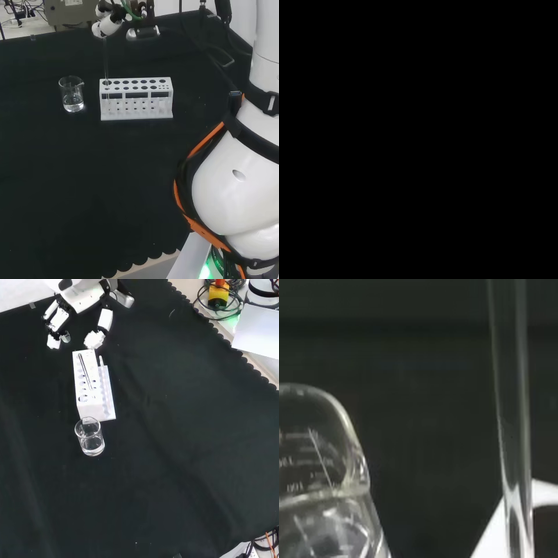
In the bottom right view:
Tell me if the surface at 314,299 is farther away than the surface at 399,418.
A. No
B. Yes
B
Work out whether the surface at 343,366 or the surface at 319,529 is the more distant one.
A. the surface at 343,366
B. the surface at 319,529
A
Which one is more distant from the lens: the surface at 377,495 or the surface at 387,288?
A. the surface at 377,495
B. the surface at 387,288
B
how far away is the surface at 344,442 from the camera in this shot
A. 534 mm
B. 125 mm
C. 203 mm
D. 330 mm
D
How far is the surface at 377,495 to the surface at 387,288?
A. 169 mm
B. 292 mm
A
